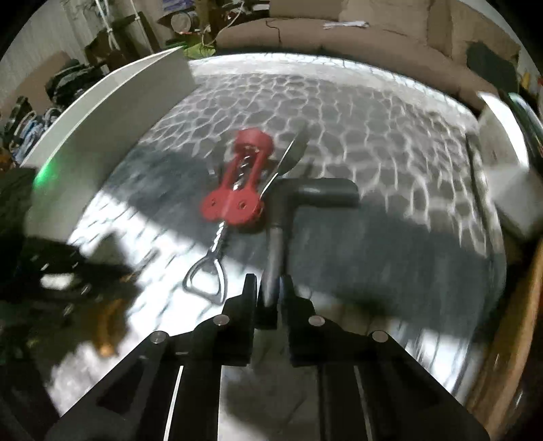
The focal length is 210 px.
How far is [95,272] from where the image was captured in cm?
13.9

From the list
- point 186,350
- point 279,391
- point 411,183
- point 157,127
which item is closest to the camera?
point 186,350

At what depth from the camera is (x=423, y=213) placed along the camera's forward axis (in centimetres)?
15.4

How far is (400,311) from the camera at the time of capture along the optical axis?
123 millimetres

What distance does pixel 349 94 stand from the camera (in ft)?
0.848

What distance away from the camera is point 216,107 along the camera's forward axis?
281 millimetres

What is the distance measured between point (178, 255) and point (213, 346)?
124 mm

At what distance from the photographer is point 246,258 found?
0.162m

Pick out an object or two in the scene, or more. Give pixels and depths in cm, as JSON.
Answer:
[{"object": "rug", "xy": [373, 135], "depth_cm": 20.9}, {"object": "stiff grey T-tool", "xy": [276, 237], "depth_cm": 15.1}]

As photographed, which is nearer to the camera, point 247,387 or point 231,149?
point 247,387

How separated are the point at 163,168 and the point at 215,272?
0.156 meters

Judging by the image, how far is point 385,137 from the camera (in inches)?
8.05

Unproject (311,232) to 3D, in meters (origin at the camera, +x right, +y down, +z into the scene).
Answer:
(0.035, 0.006, 0.164)

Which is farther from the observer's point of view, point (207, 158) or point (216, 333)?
point (207, 158)

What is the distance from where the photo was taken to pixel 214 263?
0.535 ft

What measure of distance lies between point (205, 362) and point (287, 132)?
23.3cm

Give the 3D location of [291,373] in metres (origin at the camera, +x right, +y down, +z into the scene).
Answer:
(0.016, 0.101, 0.116)

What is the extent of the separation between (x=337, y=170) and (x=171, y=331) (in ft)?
0.680
